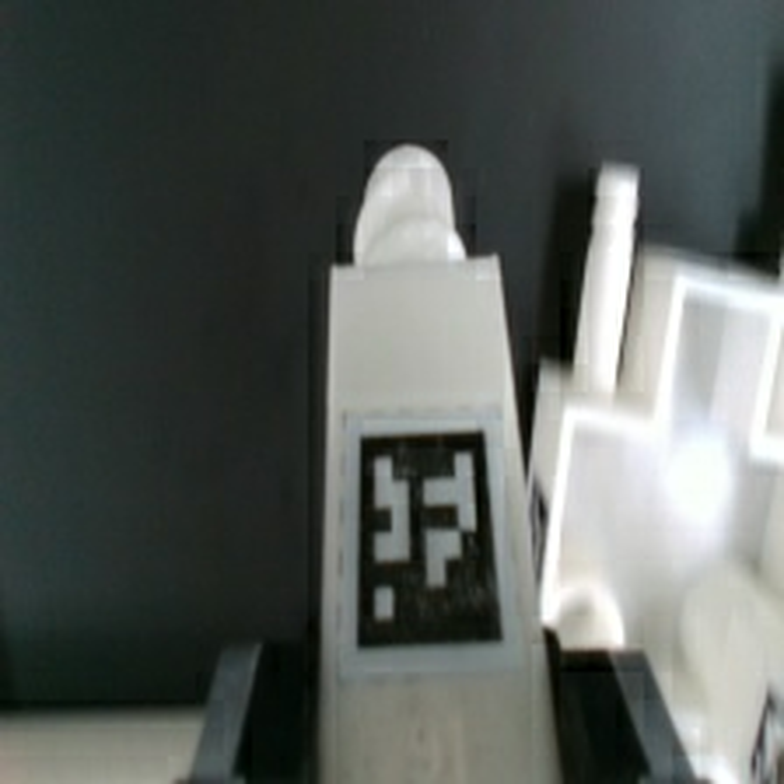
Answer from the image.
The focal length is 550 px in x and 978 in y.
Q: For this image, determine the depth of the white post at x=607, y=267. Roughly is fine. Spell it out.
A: Twenty centimetres
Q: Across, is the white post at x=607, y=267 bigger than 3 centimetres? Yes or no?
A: No
